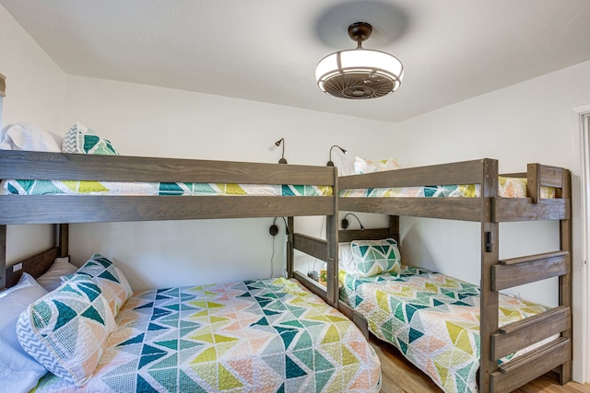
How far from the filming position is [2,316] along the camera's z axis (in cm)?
125

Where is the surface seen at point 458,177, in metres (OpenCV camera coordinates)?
(1.05, -0.12, 1.77)

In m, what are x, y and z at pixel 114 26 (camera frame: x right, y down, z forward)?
(-1.10, -1.04, 1.68)

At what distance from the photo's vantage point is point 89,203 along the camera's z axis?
1.40 metres

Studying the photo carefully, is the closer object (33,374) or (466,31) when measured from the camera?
(33,374)

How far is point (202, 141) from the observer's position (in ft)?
9.08

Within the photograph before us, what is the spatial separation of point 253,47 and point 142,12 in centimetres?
67

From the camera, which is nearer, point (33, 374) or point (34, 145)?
point (33, 374)

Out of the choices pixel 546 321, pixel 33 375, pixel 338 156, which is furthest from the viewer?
pixel 338 156

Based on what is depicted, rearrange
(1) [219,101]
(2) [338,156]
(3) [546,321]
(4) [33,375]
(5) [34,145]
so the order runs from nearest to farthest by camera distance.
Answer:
(4) [33,375]
(5) [34,145]
(3) [546,321]
(1) [219,101]
(2) [338,156]

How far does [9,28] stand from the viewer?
1.58 meters

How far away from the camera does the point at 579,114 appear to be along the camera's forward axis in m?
2.08

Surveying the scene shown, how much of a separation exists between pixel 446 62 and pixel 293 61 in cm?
115

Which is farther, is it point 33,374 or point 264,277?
point 264,277

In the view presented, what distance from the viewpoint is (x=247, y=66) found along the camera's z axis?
2.18m

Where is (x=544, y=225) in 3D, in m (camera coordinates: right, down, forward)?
(2.07, 0.24, 2.28)

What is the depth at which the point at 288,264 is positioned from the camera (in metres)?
2.91

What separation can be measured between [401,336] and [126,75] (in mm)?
3208

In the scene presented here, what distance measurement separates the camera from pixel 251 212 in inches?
67.3

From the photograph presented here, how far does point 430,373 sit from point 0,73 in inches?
130

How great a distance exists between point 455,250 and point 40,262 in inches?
146

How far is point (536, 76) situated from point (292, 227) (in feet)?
8.26

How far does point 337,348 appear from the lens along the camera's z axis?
162 centimetres
